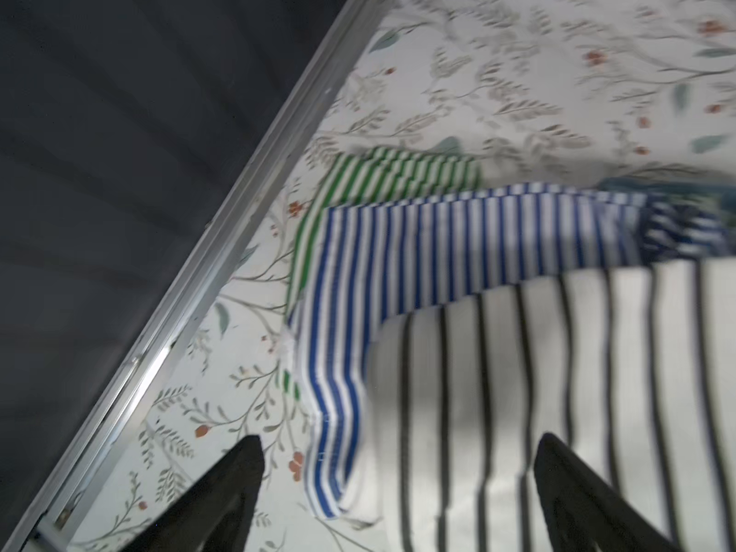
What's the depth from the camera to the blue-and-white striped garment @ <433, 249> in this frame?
17.5cm
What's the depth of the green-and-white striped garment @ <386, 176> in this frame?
22.4cm
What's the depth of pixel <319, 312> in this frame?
17.6cm
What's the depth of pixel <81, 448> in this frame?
29.2cm
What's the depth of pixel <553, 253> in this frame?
15.3cm
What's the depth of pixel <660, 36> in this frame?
23.0cm
